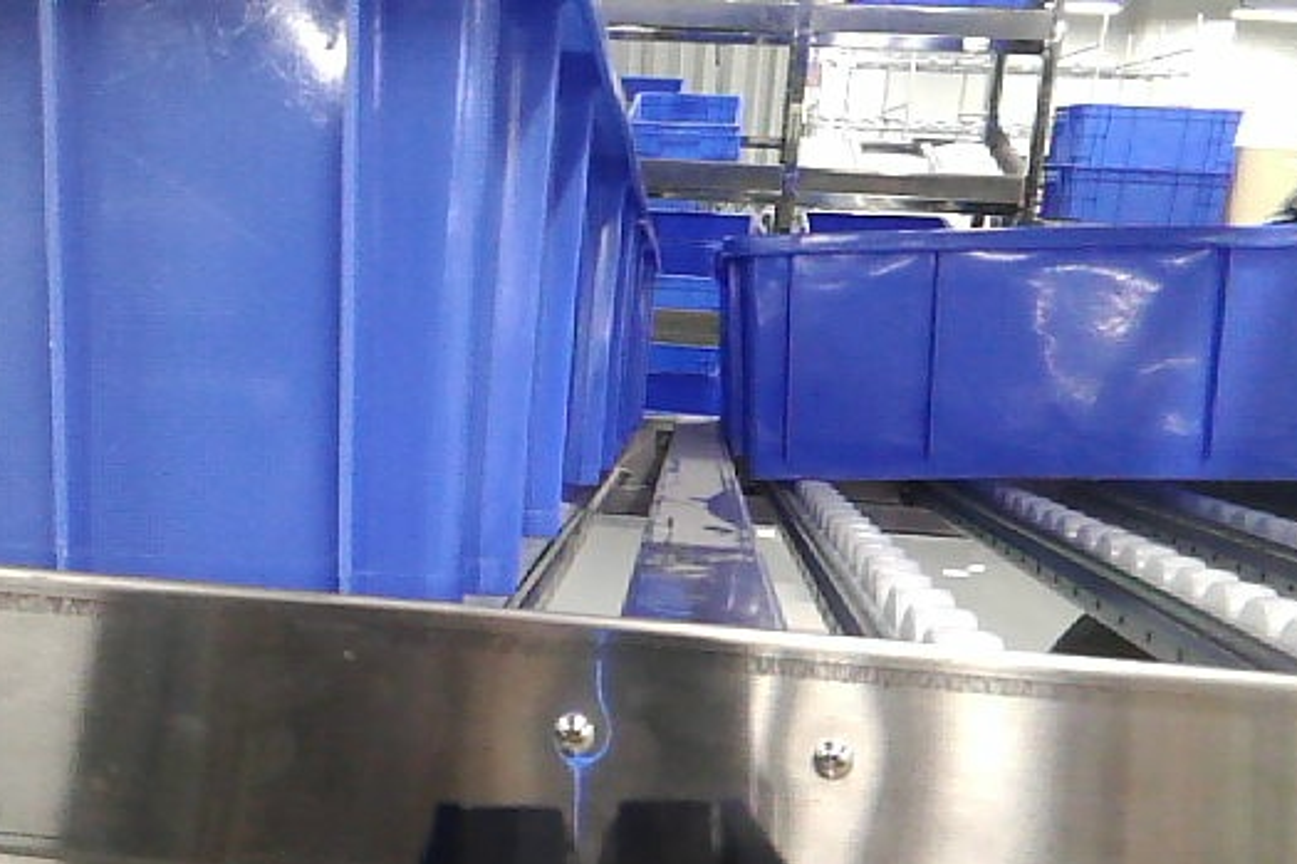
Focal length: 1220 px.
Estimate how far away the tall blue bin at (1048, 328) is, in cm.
81.7
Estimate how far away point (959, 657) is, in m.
0.257
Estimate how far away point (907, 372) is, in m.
0.841
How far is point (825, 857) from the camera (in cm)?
26.4
